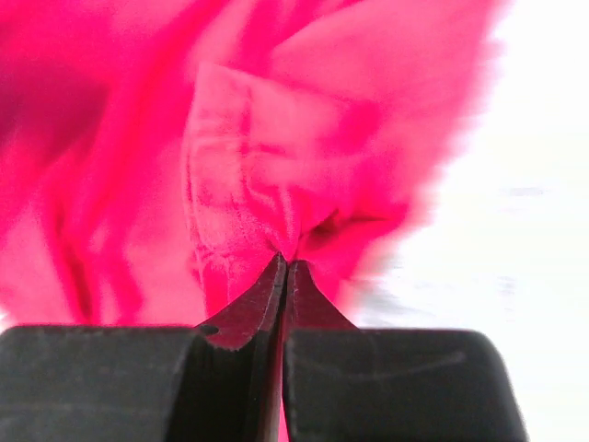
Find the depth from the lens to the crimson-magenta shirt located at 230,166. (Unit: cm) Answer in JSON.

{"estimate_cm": 18.6}

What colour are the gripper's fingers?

The gripper's fingers are black.

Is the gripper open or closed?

The gripper is closed, with its fingertips together.

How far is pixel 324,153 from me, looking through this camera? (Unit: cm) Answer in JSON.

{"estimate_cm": 18.5}

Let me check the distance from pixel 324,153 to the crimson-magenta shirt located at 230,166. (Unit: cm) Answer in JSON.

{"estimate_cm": 4.9}

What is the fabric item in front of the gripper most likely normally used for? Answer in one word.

Wearing

